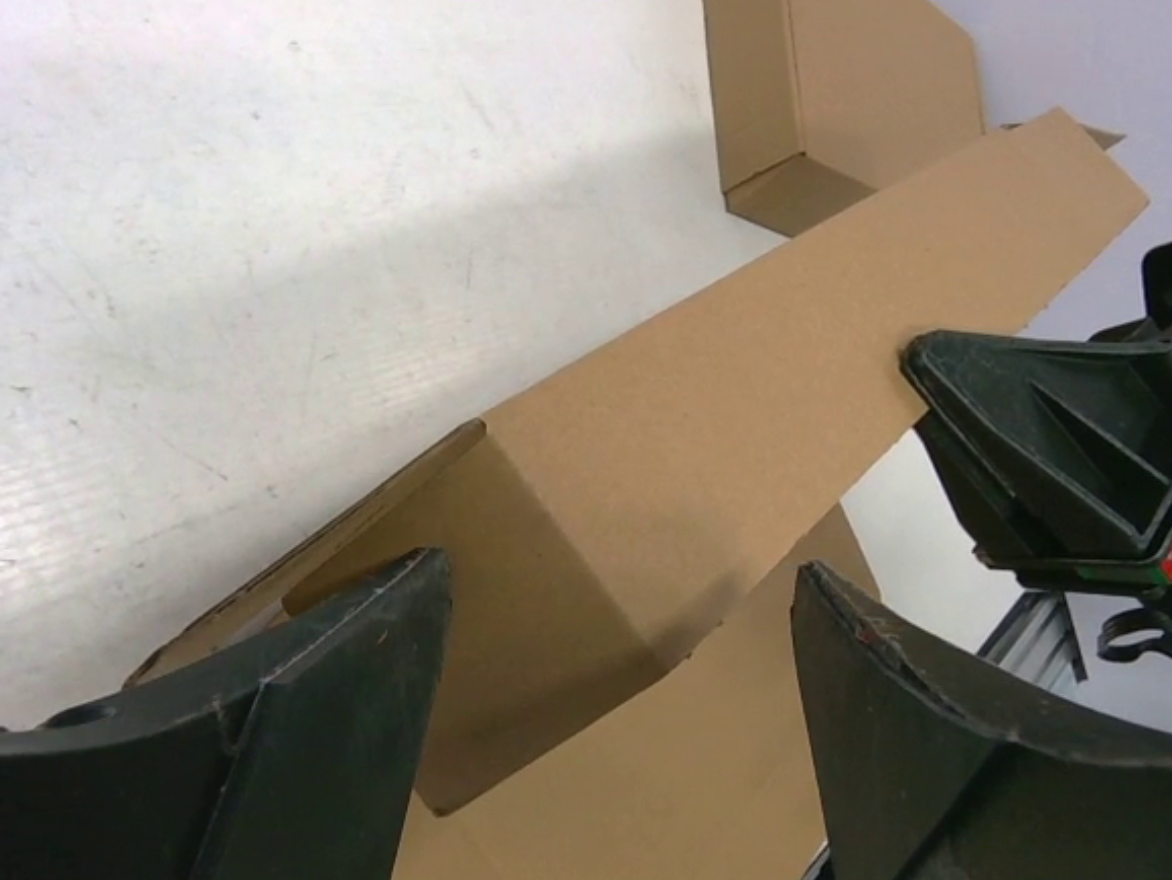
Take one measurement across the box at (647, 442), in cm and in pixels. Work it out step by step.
True size ≈ 5.9 cm
Edges: (585, 358), (753, 586)
Apparent size = sqrt((753 - 585)^2 + (586 - 358)^2) = 283 px
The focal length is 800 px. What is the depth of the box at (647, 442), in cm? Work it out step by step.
Depth = focal length * true size / apparent size = 800 * 5.9 / 283 = 16.7 cm
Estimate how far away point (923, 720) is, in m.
0.08
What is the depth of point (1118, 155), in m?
0.61
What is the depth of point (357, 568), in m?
0.15
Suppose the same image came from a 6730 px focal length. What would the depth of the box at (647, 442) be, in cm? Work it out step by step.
Depth = focal length * true size / apparent size = 6730 * 5.9 / 283 = 140.3 cm
